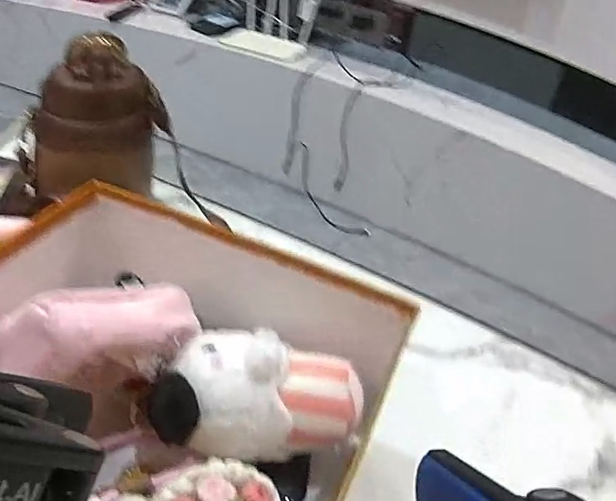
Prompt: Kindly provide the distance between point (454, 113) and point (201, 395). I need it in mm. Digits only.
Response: 1217

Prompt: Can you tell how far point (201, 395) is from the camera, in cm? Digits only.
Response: 32.0

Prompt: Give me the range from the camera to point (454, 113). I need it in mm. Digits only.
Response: 1402

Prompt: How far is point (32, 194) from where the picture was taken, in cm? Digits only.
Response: 50.9

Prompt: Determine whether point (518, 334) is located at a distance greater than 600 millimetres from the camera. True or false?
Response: True.

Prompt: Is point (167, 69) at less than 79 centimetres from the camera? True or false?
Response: False.

